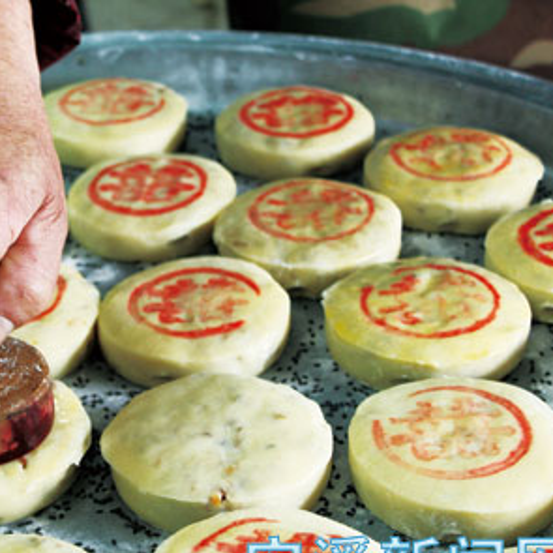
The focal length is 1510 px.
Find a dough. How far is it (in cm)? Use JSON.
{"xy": [216, 448], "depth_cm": 54.4}
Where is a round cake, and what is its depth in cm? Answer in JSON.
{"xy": [424, 321], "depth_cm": 59.7}
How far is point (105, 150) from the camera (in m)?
0.74
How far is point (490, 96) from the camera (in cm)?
72.5
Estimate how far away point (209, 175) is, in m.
0.71
